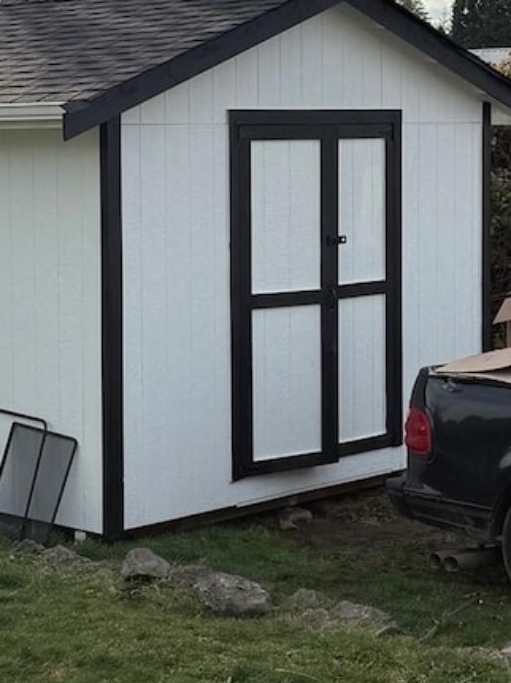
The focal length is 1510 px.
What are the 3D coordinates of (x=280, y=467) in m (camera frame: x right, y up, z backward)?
(0.15, -0.77, -9.29)

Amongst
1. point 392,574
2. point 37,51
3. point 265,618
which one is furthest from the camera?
point 37,51

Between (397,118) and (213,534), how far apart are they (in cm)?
310

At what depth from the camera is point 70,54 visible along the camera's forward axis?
9081mm

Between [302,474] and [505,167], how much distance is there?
20.7ft

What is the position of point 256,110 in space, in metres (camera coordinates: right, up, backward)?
(0.00, 1.38, -9.00)

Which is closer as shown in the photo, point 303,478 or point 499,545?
point 499,545

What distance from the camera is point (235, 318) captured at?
8978 millimetres

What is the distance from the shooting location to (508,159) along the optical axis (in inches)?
589

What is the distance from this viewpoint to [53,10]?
11.0m

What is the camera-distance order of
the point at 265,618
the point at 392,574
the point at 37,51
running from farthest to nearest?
the point at 37,51, the point at 392,574, the point at 265,618

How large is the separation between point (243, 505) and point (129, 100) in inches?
103

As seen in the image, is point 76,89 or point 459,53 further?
point 459,53

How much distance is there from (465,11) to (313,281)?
30.7 m

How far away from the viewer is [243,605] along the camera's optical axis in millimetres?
6816

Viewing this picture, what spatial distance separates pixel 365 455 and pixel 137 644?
12.9ft

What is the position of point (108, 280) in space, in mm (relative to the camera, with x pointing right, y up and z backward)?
(-807, 336, -8280)

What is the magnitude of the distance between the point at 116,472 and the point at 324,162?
2426mm

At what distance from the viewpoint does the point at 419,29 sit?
9906mm

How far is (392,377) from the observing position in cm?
1011

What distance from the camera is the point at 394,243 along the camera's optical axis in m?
9.98

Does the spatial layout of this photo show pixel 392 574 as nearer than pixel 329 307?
Yes

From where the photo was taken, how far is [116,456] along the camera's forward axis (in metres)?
8.37
